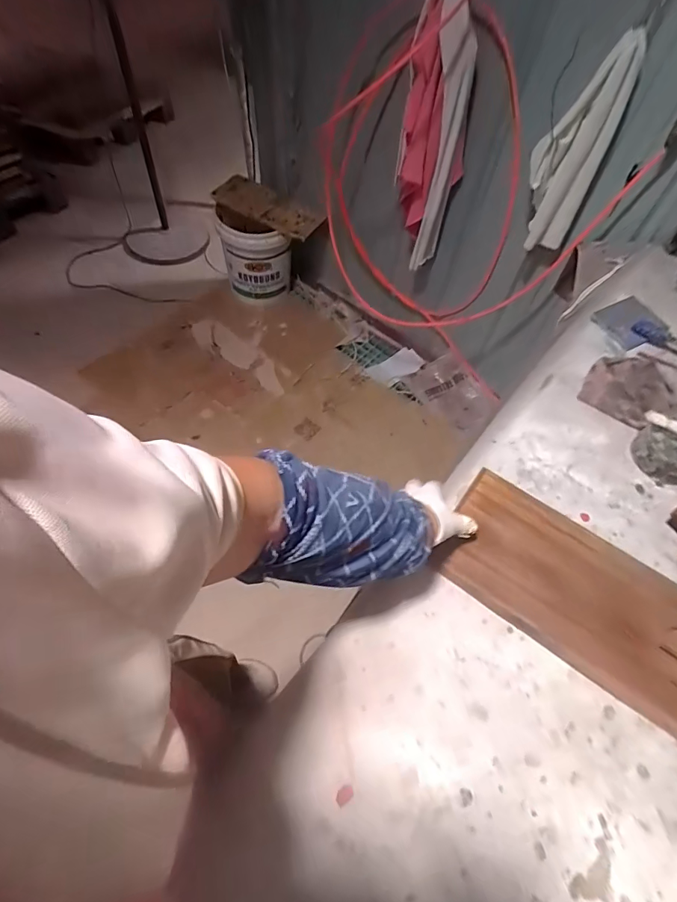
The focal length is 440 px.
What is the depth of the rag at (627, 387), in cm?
77.5
